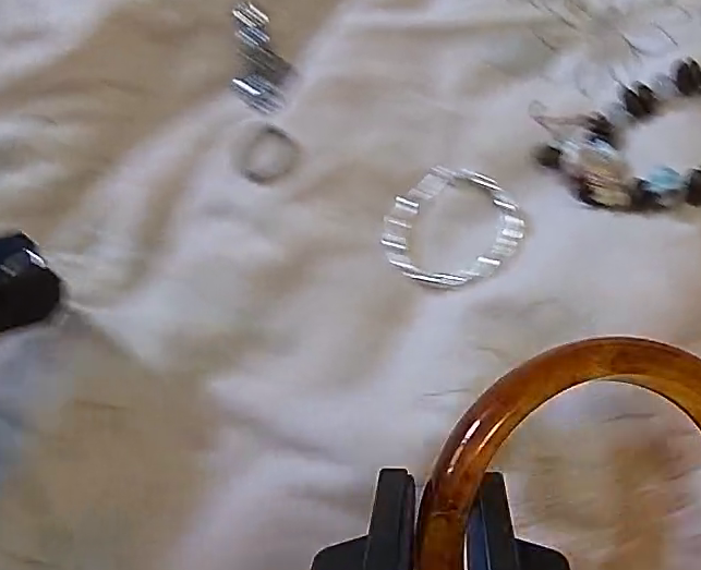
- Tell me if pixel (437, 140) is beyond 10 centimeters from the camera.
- Yes
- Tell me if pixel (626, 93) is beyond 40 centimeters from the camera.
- No
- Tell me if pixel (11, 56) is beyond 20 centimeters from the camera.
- Yes
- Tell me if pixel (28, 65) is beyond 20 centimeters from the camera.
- Yes
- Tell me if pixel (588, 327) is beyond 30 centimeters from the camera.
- No
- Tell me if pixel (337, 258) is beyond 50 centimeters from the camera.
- No
